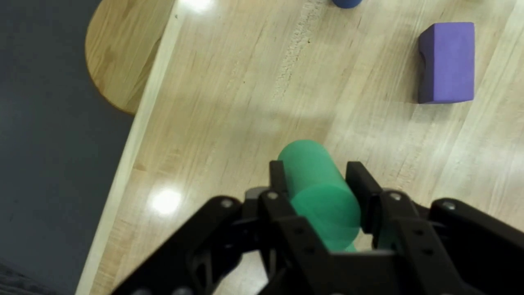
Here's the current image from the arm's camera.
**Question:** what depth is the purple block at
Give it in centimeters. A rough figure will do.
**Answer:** 30 cm

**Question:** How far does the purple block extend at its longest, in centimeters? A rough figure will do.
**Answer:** 8 cm

